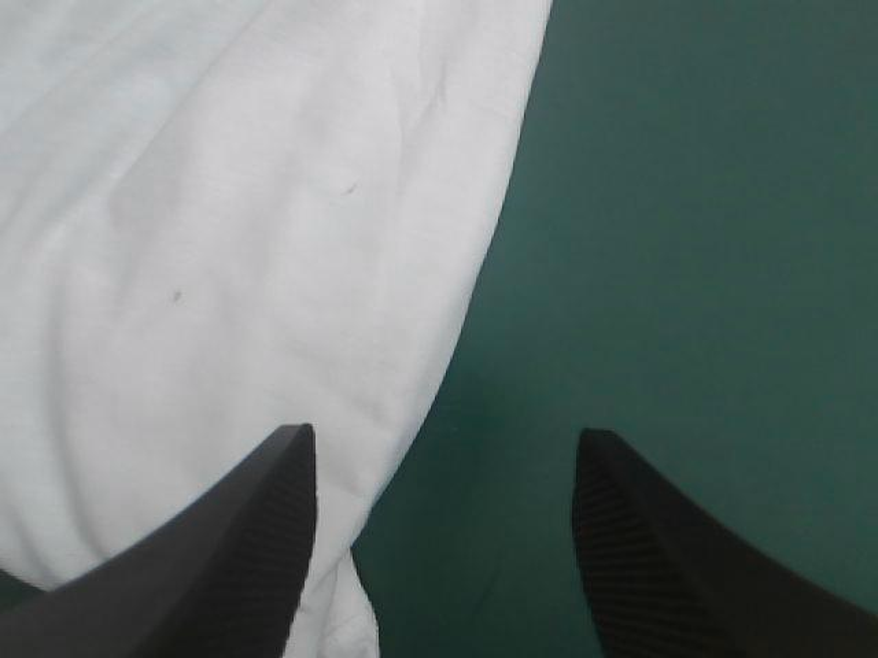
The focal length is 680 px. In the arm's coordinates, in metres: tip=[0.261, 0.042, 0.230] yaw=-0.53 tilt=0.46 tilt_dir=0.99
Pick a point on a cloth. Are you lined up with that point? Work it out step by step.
Cloth: pixel (251, 188)
Where the gripper would land: (429, 413)
Offset right in the picture ≈ -0.073 m
Offset up in the picture ≈ 0.089 m
Picture right, in the arm's axes = (cos(yaw), sin(yaw)) = (cos(-0.53), sin(-0.53)) = (0.863, -0.506)
Picture up, in the arm's axes = (-sin(yaw), cos(yaw)) = (0.506, 0.863)
Move = offset right · picture right + offset up · picture up = -0.073 · (0.863, -0.506) + 0.089 · (0.506, 0.863) = (-0.018, 0.114) m
New position = tip + move = (0.261, 0.042) + (-0.018, 0.114) = (0.243, 0.156) m
Distance to move = √((-0.018)² + 0.114²) = 0.115 m
Lined up (within 0.02 m)? 0.115 ≥ 0.02, so no
